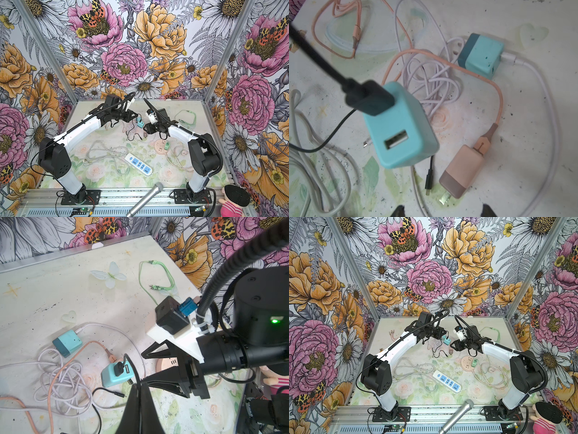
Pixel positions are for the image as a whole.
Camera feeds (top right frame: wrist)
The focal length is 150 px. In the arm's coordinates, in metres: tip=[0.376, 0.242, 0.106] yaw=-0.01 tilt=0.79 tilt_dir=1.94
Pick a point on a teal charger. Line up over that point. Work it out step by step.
Teal charger: pixel (403, 128)
Going straight down, the gripper lands at: (461, 198)
Offset right in the image ≈ -0.006 m
Offset up in the image ≈ 0.043 m
Image right, in the arm's axes = (cos(yaw), sin(yaw)) = (cos(-0.01), sin(-0.01)) = (1.000, -0.010)
Image up, in the arm's axes = (-sin(yaw), cos(yaw)) = (0.010, 1.000)
Move = offset right × image right + offset up × image up = -0.006 × (1.000, -0.010) + 0.043 × (0.010, 1.000) = (-0.006, 0.043) m
Target = tip + move = (0.376, 0.242) + (-0.006, 0.043) = (0.370, 0.285) m
Distance to move = √((-0.006)² + 0.043²) = 0.043 m
Lined up before moving (within 0.02 m)? 0.043 ≥ 0.02, so no
